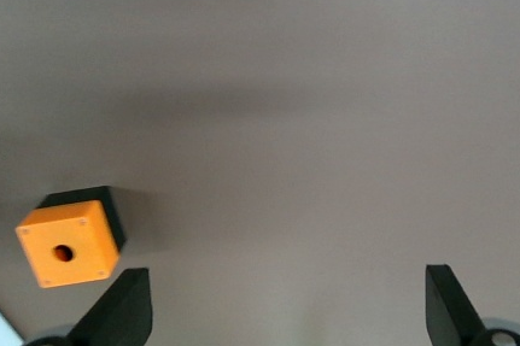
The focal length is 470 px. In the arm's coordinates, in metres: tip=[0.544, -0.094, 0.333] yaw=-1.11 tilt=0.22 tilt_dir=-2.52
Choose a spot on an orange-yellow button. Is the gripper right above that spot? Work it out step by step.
Orange-yellow button: pixel (68, 241)
Spot straight below the gripper: (293, 56)
Offset right in the image ≈ -0.234 m
Offset up in the image ≈ -0.175 m
Image right, in the arm's axes = (cos(yaw), sin(yaw)) = (cos(-1.11), sin(-1.11)) = (0.445, -0.896)
Image up, in the arm's axes = (-sin(yaw), cos(yaw)) = (0.896, 0.445)
Move = offset right · image right + offset up · image up = -0.234 · (0.445, -0.896) + (-0.175) · (0.896, 0.445) = (-0.261, 0.132) m
Goal = tip + move = (0.544, -0.094) + (-0.261, 0.132) = (0.283, 0.038) m
Length of the move = √((-0.261)² + 0.132²) = 0.292 m
Lined up (within 0.02 m)? 0.292 ≥ 0.02, so no
